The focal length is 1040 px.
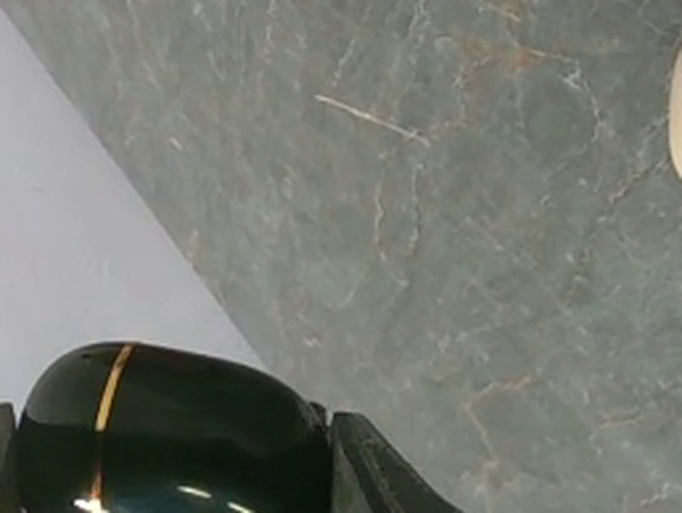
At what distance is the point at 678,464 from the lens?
399 mm

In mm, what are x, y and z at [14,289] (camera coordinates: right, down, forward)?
(-259, 26, 793)

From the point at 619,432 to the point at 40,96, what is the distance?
57.4 cm

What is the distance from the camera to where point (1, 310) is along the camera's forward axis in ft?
2.581

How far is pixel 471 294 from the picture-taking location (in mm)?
445

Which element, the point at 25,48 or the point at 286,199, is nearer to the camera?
the point at 286,199

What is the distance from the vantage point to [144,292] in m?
0.826

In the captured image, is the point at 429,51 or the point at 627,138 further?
the point at 429,51

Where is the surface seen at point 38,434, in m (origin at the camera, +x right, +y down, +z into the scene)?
(-0.038, 0.023, 0.127)

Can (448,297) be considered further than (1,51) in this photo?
No

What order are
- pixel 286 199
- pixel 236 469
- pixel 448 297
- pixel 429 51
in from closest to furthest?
pixel 236 469, pixel 429 51, pixel 448 297, pixel 286 199

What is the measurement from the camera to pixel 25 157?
0.812 metres

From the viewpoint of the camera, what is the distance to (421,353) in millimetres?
527

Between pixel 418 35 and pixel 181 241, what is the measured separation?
41.7 cm

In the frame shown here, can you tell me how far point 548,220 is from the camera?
1.206 ft

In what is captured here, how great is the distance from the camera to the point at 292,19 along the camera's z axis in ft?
1.385

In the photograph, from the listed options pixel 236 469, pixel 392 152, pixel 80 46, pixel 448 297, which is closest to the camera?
pixel 236 469

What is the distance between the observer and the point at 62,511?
0.130 meters

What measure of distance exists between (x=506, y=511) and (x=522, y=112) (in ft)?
0.952

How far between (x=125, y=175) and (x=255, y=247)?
7.08 inches

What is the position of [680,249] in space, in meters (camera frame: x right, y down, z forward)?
(0.100, -0.002, 0.323)

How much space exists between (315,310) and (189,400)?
0.474m

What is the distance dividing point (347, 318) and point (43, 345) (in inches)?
12.75
